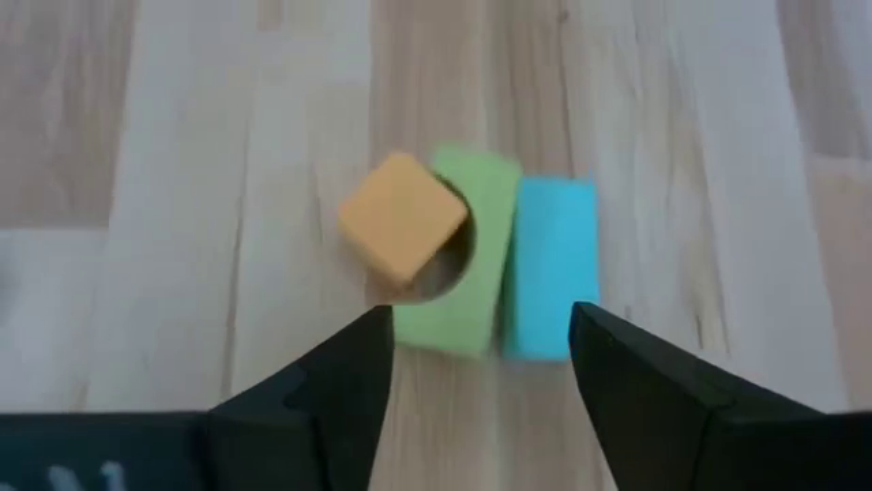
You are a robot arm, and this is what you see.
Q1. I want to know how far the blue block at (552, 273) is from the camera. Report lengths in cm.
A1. 14.5 cm

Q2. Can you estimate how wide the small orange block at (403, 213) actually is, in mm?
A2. 30 mm

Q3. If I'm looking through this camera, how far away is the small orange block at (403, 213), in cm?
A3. 13.3 cm

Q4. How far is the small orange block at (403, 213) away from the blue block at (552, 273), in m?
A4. 0.052 m

